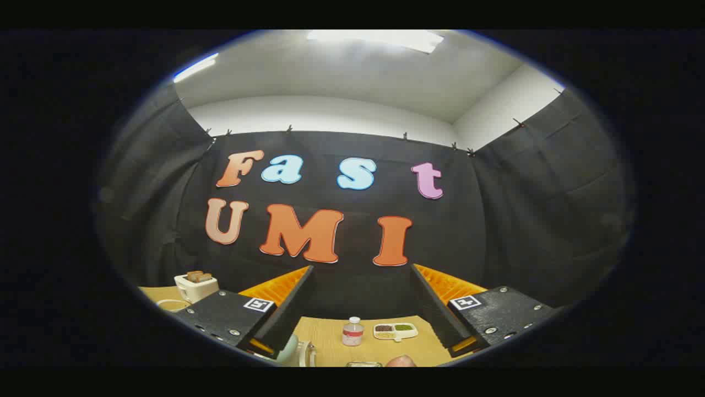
Input: From where this photo was taken, how far away is pixel column 350, row 250? Tell me briefly.
Output: Pixel column 350, row 250 is at a depth of 57.1 cm.
Input: Camera distance of pixel column 351, row 200? Tell me briefly.
Output: In this image, the depth of pixel column 351, row 200 is roughly 60.2 cm.
Input: I want to know how far pixel column 373, row 208 is from the camera. Tell me briefly.
Output: Pixel column 373, row 208 is at a depth of 60.2 cm.
Input: Quick one: depth of pixel column 399, row 293? Tell me briefly.
Output: The depth of pixel column 399, row 293 is 55.8 cm.
